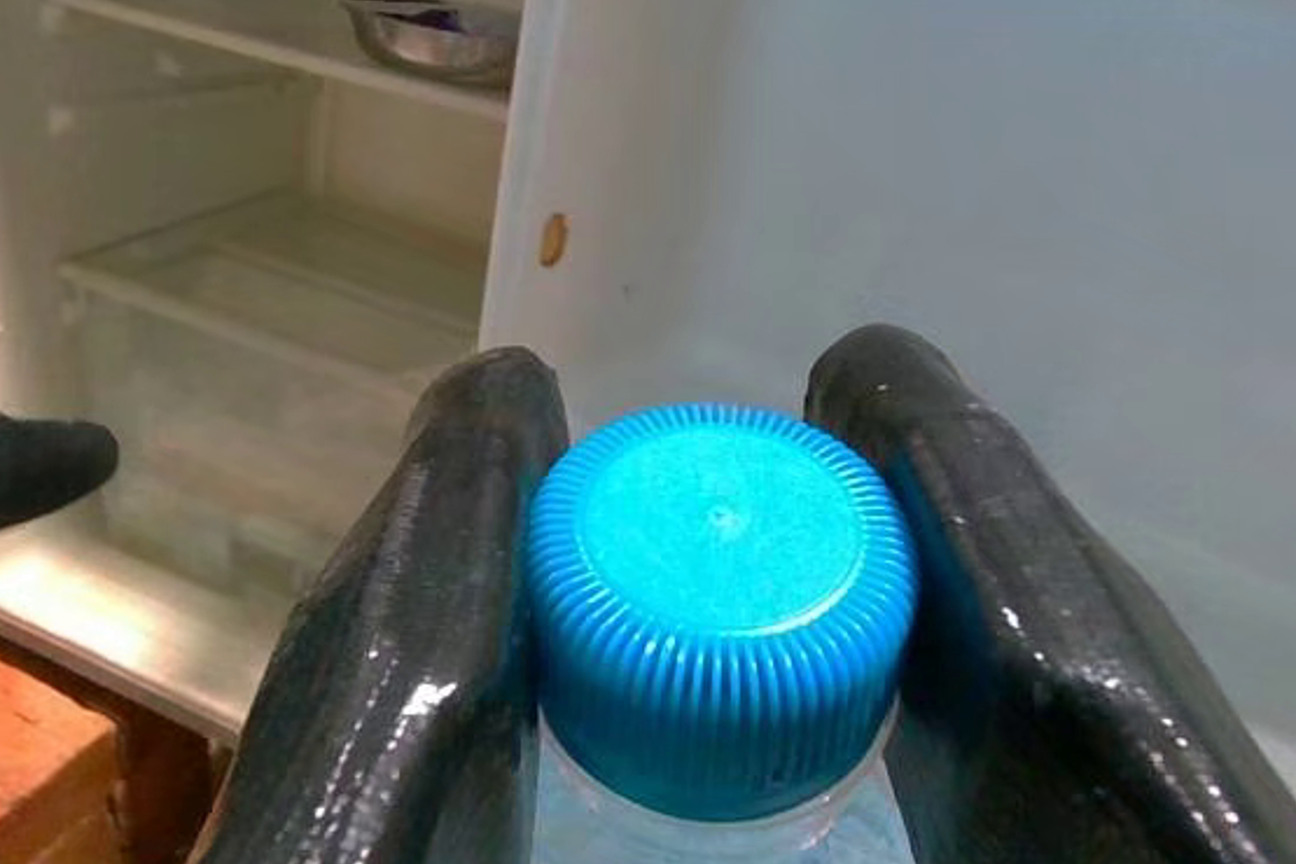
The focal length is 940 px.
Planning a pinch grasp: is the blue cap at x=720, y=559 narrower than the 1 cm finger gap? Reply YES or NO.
NO
